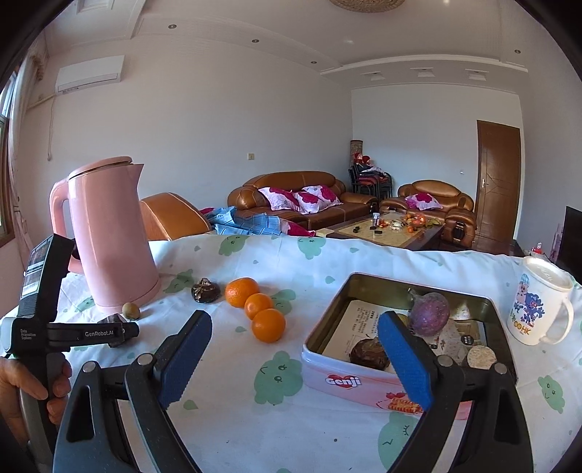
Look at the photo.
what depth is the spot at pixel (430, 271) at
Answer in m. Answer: 0.28 metres.
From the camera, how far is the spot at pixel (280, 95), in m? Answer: 2.79 metres.
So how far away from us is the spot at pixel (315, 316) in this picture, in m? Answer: 0.28 metres.
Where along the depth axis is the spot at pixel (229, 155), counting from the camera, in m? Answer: 2.53 metres.
